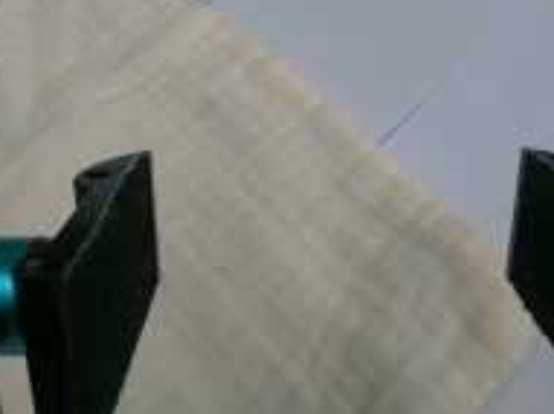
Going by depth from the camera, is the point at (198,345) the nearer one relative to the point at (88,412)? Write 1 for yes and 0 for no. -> 0
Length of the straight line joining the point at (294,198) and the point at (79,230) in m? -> about 0.115 m
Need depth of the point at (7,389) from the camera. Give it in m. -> about 0.166 m
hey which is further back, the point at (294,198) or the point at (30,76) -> the point at (30,76)
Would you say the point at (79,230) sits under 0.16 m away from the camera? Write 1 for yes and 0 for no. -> 1
